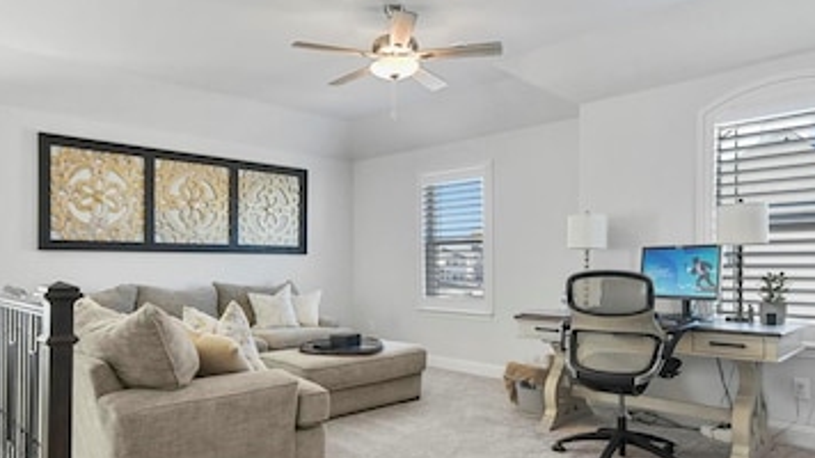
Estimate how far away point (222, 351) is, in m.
3.07
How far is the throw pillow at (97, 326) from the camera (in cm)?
294.4
